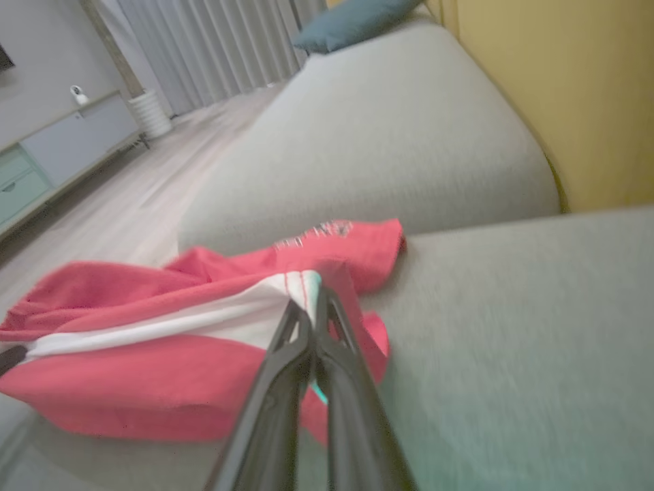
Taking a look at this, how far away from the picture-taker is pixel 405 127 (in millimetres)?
503

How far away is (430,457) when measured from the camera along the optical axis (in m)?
0.138

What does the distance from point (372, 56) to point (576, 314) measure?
985mm

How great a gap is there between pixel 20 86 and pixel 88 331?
3058 millimetres

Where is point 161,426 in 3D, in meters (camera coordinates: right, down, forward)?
(-0.092, 0.100, 0.173)

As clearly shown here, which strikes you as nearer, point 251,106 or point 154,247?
point 154,247

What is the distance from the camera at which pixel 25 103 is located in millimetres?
2242

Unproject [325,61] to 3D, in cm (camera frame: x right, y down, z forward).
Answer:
(-0.5, -62.2, 118.8)

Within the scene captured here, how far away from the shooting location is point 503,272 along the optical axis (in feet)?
0.721

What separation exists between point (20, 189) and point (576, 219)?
2.554 meters

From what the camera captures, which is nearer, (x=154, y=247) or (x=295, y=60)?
(x=154, y=247)

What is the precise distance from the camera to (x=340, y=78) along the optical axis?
0.882 metres

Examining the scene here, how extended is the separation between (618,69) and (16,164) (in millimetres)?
2594

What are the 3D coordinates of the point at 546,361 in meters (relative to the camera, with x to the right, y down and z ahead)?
(0.105, 0.055, 0.160)

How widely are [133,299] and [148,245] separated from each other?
1254 millimetres

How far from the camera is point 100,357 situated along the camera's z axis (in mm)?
184

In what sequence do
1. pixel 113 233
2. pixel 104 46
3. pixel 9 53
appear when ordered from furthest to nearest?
pixel 104 46 → pixel 9 53 → pixel 113 233

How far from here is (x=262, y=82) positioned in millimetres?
3509

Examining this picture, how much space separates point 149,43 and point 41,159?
208.5 cm

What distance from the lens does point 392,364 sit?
181mm

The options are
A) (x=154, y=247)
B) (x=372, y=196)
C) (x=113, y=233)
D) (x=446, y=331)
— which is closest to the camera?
(x=446, y=331)

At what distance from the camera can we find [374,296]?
232mm

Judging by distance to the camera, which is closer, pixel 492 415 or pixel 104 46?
pixel 492 415
